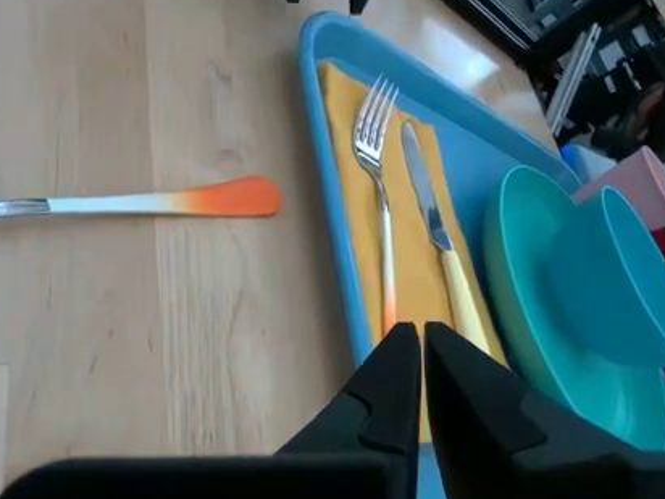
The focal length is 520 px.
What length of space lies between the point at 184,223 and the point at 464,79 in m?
0.40

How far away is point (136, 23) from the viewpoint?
9.75 inches

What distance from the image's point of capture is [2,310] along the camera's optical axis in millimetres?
163

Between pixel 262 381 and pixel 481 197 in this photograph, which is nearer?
pixel 262 381

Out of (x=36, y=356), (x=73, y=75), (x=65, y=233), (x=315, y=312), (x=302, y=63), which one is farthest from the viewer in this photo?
(x=302, y=63)

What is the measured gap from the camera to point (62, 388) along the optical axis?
166mm

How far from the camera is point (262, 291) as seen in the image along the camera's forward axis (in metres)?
0.24

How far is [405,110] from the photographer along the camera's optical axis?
0.40 m

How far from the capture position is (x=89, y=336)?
178 mm

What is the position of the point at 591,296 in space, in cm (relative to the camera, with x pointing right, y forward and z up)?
(18.7, 36.6, -3.4)

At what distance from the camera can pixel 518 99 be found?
0.65 meters

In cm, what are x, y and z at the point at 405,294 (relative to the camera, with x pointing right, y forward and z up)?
(4.2, 29.6, -2.6)

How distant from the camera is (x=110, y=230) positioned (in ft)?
0.65

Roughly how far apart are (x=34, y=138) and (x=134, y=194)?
38mm

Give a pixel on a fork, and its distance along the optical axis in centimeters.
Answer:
(372, 129), 33.4 centimeters

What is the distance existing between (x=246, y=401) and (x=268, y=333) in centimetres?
3.2

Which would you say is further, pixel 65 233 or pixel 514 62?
pixel 514 62

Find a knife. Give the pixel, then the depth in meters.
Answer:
(423,194), 0.350 meters

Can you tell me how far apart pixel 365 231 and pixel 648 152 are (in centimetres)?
36.6
